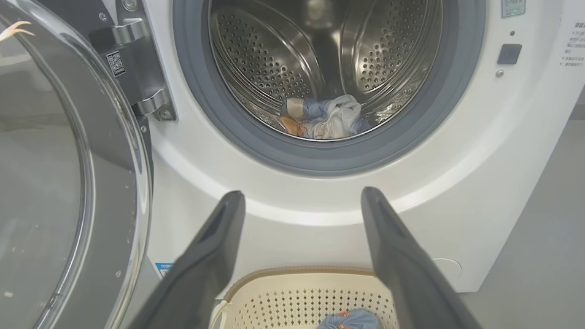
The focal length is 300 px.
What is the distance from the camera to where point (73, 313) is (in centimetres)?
26.0

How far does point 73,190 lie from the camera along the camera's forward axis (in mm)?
259

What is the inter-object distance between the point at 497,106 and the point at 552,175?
2.330 feet

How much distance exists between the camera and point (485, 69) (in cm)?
32.9

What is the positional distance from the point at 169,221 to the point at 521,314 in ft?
2.09

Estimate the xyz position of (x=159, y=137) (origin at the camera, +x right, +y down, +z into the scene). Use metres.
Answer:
(-0.171, -0.035, 0.394)

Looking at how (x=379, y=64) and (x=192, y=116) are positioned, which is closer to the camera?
(x=192, y=116)

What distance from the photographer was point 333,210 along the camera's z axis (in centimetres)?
45.8

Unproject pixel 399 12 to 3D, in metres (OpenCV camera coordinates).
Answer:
(0.213, -0.303, 0.567)

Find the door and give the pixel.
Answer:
[11, 175]

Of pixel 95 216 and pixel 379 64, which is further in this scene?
pixel 379 64

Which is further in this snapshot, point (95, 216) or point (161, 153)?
point (161, 153)

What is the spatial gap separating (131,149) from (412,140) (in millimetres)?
319

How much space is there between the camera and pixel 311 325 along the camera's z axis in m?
0.55

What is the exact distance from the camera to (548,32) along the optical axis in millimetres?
289

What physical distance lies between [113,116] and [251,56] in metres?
0.43

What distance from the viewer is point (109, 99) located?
192 millimetres

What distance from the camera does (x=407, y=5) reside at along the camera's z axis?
21.85 inches
